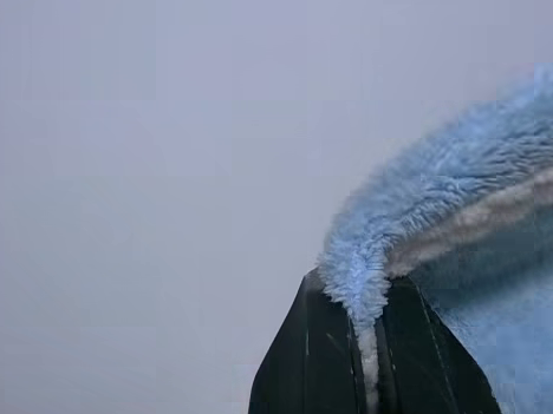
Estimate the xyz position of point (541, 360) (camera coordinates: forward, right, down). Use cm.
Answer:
(8.9, 5.4, 3.1)

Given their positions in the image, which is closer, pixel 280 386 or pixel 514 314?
pixel 280 386

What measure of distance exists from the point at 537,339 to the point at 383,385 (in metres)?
0.045

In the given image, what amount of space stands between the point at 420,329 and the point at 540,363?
0.038 metres

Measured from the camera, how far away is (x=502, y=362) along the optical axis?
0.089m

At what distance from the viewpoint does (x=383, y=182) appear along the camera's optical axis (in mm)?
80

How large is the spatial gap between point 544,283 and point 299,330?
0.058 metres

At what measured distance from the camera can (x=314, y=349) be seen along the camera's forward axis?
6.8cm

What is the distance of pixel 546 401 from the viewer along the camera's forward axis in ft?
0.273

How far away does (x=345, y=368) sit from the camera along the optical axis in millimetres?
65

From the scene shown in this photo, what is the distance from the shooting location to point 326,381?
64 millimetres

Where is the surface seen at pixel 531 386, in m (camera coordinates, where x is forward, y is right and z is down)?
(0.086, 0.050, 0.035)

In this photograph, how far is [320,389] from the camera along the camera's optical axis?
63mm

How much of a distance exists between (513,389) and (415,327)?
1.33 inches

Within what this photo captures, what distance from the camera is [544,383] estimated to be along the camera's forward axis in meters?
0.086

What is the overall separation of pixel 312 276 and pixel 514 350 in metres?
0.048

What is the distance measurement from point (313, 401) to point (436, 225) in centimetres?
4.1

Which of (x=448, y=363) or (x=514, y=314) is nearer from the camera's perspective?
(x=448, y=363)

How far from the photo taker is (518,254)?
0.090 metres

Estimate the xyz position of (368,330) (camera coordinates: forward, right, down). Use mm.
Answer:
(73, 15, 20)
